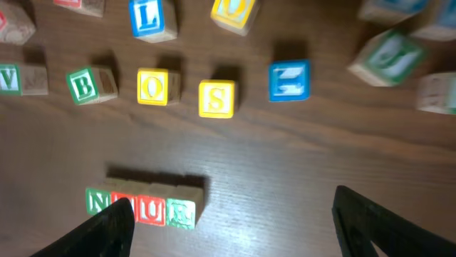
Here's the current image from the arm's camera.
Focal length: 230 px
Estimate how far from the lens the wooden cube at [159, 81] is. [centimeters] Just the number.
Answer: 20.6
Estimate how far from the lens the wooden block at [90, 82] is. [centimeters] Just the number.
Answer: 21.9
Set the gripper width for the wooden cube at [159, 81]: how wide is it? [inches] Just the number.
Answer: 1.5
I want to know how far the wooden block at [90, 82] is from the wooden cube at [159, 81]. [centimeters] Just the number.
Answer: 7.0
